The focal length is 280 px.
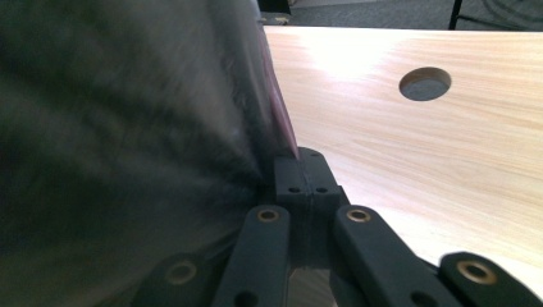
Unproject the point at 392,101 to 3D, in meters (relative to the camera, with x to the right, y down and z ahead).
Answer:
(0.135, -0.058, 0.305)

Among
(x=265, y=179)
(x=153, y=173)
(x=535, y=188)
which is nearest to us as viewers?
(x=153, y=173)

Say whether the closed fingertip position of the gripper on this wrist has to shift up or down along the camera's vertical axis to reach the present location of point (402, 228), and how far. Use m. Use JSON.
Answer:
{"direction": "down", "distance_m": 0.055}

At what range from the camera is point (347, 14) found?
150.7 cm

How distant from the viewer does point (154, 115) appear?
0.085 meters

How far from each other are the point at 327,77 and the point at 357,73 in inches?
1.57

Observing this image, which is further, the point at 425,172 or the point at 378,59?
the point at 378,59

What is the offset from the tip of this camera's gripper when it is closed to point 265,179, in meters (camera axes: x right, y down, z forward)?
(-0.011, 0.002, 0.002)

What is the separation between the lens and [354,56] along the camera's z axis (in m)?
0.369

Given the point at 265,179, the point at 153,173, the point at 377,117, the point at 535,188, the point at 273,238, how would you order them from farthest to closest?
the point at 377,117 > the point at 535,188 > the point at 265,179 > the point at 153,173 > the point at 273,238

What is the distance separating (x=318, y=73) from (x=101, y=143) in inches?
13.38

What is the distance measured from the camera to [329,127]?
0.323 meters

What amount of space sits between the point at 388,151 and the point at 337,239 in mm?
229

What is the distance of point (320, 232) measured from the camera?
0.282 ft

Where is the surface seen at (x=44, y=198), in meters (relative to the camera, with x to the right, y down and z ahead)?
(-0.059, 0.012, 0.072)

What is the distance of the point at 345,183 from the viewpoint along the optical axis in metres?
0.277

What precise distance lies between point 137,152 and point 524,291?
0.096 metres

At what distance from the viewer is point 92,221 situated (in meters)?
0.081

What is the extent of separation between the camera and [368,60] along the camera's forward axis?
0.354 metres

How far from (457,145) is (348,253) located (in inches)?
9.56

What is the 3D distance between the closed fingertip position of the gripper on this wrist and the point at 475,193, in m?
0.195

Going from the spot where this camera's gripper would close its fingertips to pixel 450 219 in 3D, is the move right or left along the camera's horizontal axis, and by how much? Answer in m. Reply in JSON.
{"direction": "right", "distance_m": 0.136}

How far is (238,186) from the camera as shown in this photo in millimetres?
108

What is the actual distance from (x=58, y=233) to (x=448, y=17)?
4.973ft

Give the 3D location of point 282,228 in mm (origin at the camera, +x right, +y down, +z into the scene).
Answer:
(3, 18, 67)

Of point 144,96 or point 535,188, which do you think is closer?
point 144,96

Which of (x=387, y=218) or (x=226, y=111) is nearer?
(x=226, y=111)
